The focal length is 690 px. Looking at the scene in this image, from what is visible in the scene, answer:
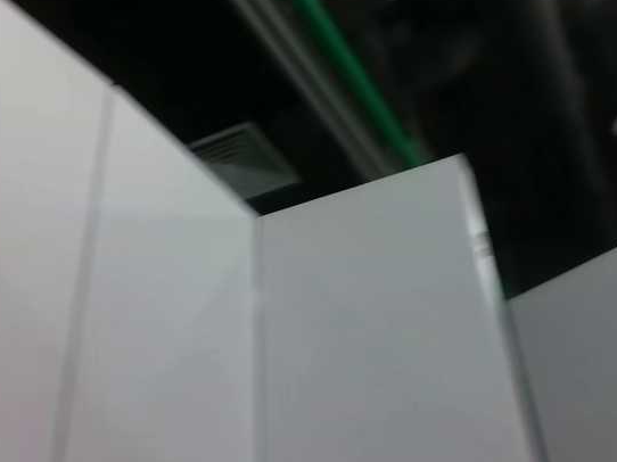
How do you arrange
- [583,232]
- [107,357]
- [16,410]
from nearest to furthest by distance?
[16,410] < [107,357] < [583,232]

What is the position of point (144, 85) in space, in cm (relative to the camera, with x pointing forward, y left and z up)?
(329.1, 78.1, 69.0)

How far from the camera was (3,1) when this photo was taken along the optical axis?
89.5cm

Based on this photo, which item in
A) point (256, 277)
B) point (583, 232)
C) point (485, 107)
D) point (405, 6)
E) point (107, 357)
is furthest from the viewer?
point (583, 232)

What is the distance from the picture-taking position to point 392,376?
100.5 cm

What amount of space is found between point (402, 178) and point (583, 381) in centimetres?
58.6

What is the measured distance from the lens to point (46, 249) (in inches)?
31.21

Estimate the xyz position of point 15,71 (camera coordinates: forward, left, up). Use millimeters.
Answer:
(865, 366, 200)

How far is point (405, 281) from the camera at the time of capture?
3.602 ft

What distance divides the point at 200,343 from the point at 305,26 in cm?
194.3

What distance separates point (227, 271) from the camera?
45.32 inches

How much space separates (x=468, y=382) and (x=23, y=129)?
0.658 meters

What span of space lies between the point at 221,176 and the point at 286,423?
8.685ft

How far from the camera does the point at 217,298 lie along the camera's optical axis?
109.3cm

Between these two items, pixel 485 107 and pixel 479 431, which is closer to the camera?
pixel 479 431

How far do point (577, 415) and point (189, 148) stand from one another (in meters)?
2.431

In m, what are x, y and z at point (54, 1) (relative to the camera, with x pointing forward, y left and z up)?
(2.934, 1.073, 0.969)

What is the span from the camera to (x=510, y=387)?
91.4cm

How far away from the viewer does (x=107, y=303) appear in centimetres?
85.2

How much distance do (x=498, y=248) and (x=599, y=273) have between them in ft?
13.690

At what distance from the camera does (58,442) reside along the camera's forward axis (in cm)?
71.1

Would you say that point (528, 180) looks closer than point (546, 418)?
No

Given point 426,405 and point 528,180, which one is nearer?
point 426,405
